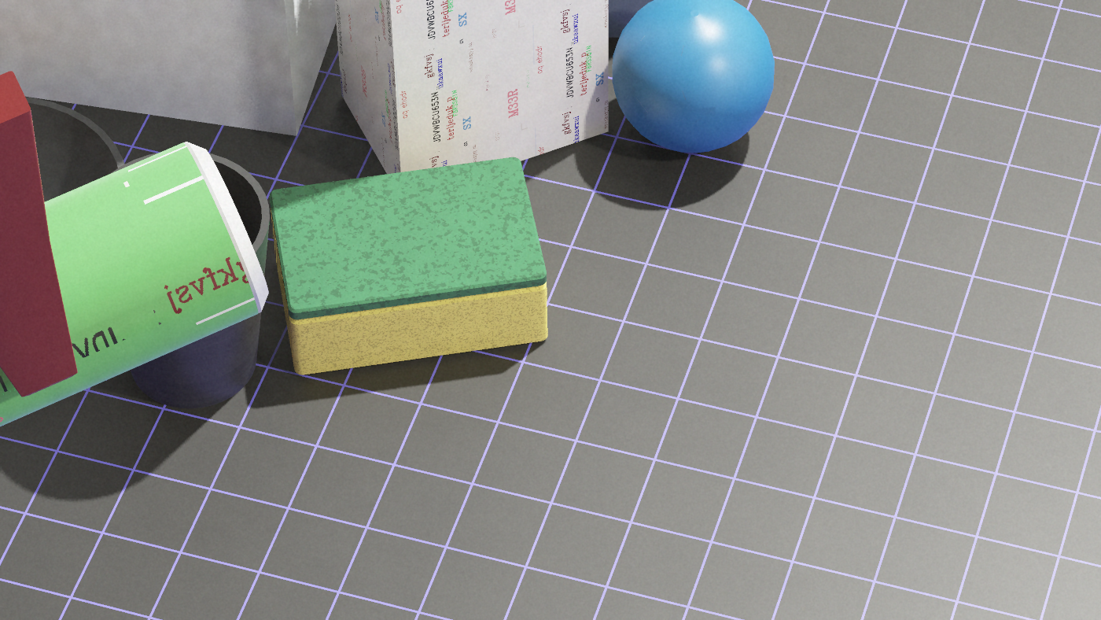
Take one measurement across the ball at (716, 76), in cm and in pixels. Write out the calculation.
True span ≈ 6.6 cm
Opposite edges: (612, 76), (773, 76)
Span in pixels = 773 - 612 = 161 px
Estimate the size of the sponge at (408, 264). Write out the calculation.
True span ≈ 10.3 cm
Opposite edges: (280, 283), (539, 246)
Span in pixels = sqrt((539 - 280)^2 + (283 - 246)^2) = 262 px
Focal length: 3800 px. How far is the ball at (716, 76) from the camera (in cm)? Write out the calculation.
Distance from the camera = focal length * true span / span in pixels = 3800 * 6.6 / 161 = 155.8 cm
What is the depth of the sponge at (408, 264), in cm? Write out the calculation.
Distance from the camera = focal length * true span / span in pixels = 3800 * 10.3 / 262 = 149.4 cm
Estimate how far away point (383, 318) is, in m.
1.490
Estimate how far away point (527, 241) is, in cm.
150.0
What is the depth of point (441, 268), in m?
1.491
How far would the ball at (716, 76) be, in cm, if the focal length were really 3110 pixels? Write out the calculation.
Distance from the camera = focal length * true span / span in pixels = 3110 * 6.6 / 161 = 127.5 cm
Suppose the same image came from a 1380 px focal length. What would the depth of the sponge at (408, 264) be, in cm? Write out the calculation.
Distance from the camera = focal length * true span / span in pixels = 1380 * 10.3 / 262 = 54.3 cm
